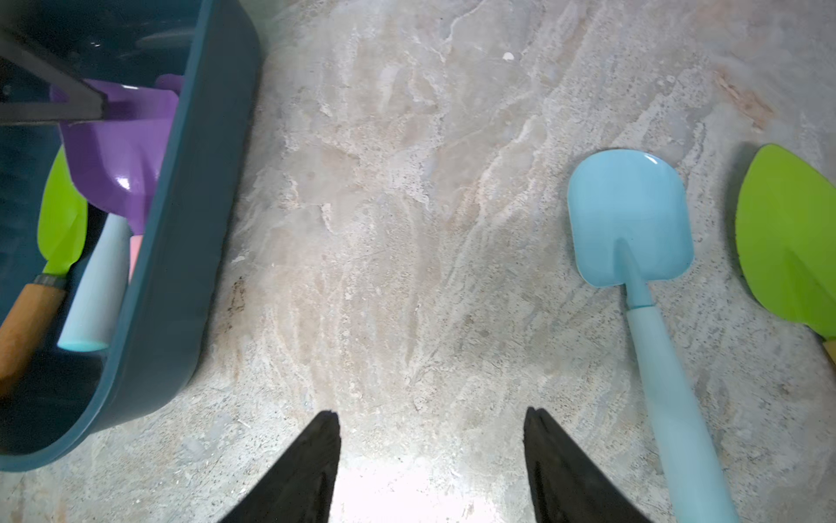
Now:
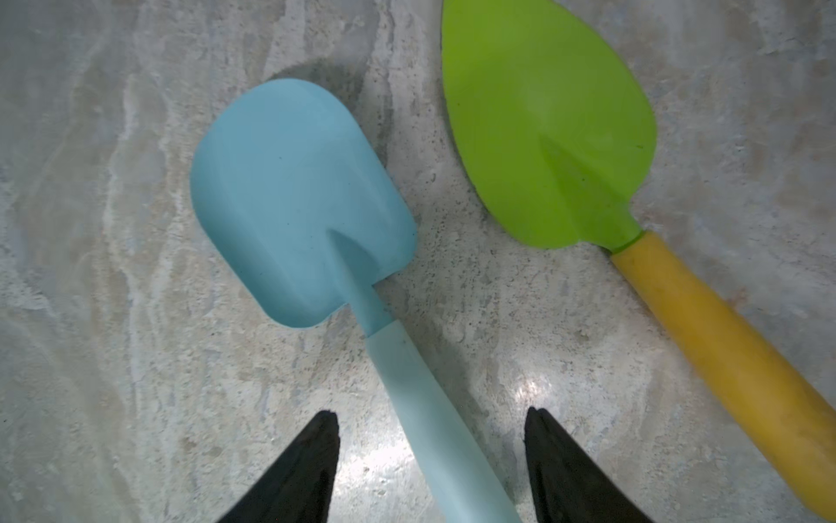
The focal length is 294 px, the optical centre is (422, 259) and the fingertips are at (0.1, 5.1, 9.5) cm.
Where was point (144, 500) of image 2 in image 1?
[423, 339]
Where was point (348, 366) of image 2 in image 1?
[598, 324]
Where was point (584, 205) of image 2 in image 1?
[813, 300]
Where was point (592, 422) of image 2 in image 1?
[776, 458]
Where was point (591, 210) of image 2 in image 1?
[814, 306]
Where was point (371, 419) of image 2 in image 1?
[601, 367]
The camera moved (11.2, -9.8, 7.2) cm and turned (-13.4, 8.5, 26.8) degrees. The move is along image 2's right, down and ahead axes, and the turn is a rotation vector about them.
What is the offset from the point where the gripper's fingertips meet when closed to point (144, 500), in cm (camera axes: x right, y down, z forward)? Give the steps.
In image 1: (423, 339)
Lens distortion: small
With the camera's turn undone = (423, 339) rotated by (13.4, -8.5, -26.8) degrees = (401, 272)
Parallax in x = 401 - 144 = 257 px
Pixels from centre = 401 - 422 = -21 px
Depth = (focal length × move right - pixels from centre × move ahead) / parallax = (294 × 11.2 - (-21) × 7.2) / 257 = (3292.8 - (-151.2)) / 257 = 3444 / 257 = 13.4 cm
Right of the camera ≈ -12.8 cm
Down from the camera ≈ 10.2 cm
From the fingertips = (right, down, depth) - fingertips = (-12.8, 10.2, 13.4) - (0.1, 5.1, 9.5) = (-12.9, 5.1, 3.9) cm
Between the fingers? no
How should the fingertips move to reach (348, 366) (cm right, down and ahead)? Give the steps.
In image 1: (598, 324)
Lens distortion: small
With the camera's turn undone = (598, 324) rotated by (13.4, -8.5, -26.8) degrees = (540, 184)
Parallax in x = 540 - 348 = 192 px
Pixels from centre = 540 - 422 = 118 px
Depth = (focal length × move right - pixels from centre × move ahead) / parallax = (294 × 11.2 - 118 × 7.2) / 192 = (3292.8 - 849.6) / 192 = 2443.2 / 192 = 12.7 cm
Right of the camera ≈ -3.2 cm
Down from the camera ≈ 4.3 cm
From the fingertips = (right, down, depth) - fingertips = (-3.2, 4.3, 12.7) - (0.1, 5.1, 9.5) = (-3.3, -0.8, 3.2) cm
Between the fingers? no
